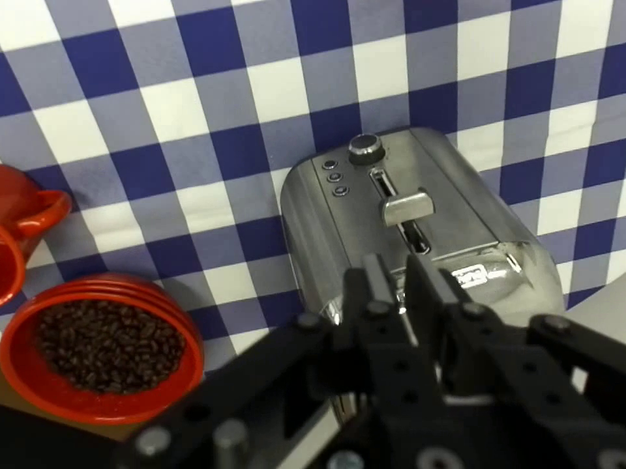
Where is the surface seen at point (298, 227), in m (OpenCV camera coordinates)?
(-0.010, -0.005, 0.338)

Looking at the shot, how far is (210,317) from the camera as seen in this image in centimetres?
47.0

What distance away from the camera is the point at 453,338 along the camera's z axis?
4.73 inches

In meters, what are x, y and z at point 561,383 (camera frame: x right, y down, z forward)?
(0.048, 0.029, 0.093)

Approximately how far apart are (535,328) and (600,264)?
44.6 centimetres

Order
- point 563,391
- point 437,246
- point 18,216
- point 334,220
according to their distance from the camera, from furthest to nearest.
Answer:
point 18,216, point 334,220, point 437,246, point 563,391

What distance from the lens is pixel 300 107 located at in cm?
37.3

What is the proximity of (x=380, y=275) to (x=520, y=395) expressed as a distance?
2.75 inches

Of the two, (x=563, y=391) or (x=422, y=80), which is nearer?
(x=563, y=391)

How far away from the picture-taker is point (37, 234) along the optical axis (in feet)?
1.144

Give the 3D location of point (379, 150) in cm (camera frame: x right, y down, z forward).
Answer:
(4.7, -6.0, 34.0)

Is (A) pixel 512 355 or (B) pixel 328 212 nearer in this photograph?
(A) pixel 512 355

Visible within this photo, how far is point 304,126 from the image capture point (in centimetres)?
38.1

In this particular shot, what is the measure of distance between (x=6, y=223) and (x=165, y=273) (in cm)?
14.1

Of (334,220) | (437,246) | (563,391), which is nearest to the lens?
(563,391)

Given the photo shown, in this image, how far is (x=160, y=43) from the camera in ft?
1.101

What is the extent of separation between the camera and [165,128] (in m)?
0.368

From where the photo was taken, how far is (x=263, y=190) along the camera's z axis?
406mm

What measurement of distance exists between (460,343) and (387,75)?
29.4 centimetres

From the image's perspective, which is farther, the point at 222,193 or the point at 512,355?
the point at 222,193

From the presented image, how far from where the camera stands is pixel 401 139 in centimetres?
35.7

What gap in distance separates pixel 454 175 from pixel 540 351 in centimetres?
22.3

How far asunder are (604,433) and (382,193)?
241mm
